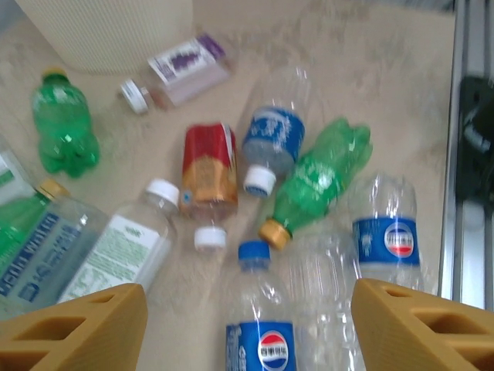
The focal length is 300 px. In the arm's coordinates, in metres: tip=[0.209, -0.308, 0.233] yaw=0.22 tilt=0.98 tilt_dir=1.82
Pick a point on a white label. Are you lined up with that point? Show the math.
White label: pixel (182, 61)
Where the gripper would land, going straight down: (253, 331)
Gap right in the image ≈ -0.092 m
Gap up in the image ≈ 0.318 m
Image right, in the arm's axes = (cos(yaw), sin(yaw)) = (cos(0.22), sin(0.22)) = (0.976, 0.218)
Image up, in the arm's axes = (-sin(yaw), cos(yaw)) = (-0.218, 0.976)
Move = gap right × image right + gap up × image up = -0.092 × (0.976, 0.218) + 0.318 × (-0.218, 0.976) = (-0.159, 0.290) m
Target = tip + move = (0.209, -0.308) + (-0.159, 0.290) = (0.050, -0.018) m
Length of the move = √((-0.159)² + 0.290²) = 0.331 m
Lined up (within 0.02 m)? 0.331 ≥ 0.02, so no
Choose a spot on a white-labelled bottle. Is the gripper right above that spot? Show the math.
White-labelled bottle: pixel (129, 253)
Where the gripper would land, going straight down: (253, 331)
Gap right in the image ≈ -0.116 m
Gap up in the image ≈ 0.065 m
Image right, in the arm's axes = (cos(yaw), sin(yaw)) = (cos(0.22), sin(0.22)) = (0.976, 0.218)
Image up, in the arm's axes = (-sin(yaw), cos(yaw)) = (-0.218, 0.976)
Move = gap right × image right + gap up × image up = -0.116 × (0.976, 0.218) + 0.065 × (-0.218, 0.976) = (-0.127, 0.038) m
Target = tip + move = (0.209, -0.308) + (-0.127, 0.038) = (0.082, -0.270) m
Length of the move = √((-0.127)² + 0.038²) = 0.133 m
Lined up (within 0.02 m)? 0.133 ≥ 0.02, so no
